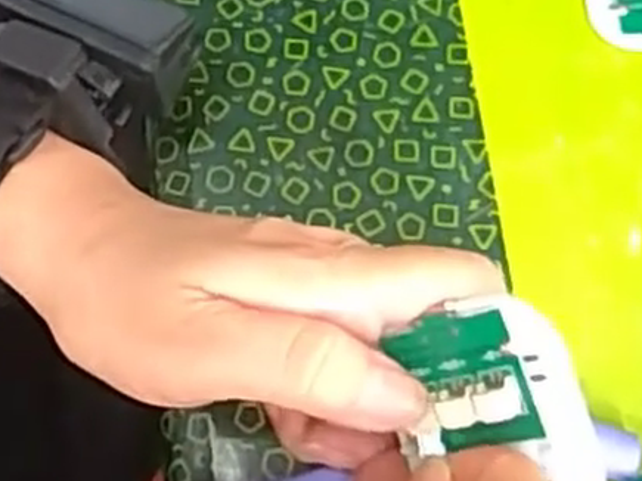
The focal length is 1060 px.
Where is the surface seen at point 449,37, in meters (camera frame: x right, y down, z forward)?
(0.041, -0.066, 0.343)

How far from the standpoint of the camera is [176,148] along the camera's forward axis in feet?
1.084

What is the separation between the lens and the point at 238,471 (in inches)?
11.92

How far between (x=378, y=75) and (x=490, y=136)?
4.0 cm

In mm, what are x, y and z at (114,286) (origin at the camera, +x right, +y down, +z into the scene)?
(-50, 11, 252)

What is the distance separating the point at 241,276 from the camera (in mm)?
247

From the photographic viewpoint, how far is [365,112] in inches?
13.19

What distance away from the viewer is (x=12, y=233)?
27.2 cm

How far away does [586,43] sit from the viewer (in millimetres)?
341

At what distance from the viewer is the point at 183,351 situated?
9.58 inches

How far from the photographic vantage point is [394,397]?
0.246 meters

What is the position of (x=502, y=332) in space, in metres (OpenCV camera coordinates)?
(0.039, 0.019, 0.240)

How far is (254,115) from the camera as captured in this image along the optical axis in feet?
1.091

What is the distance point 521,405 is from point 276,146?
12.4 cm
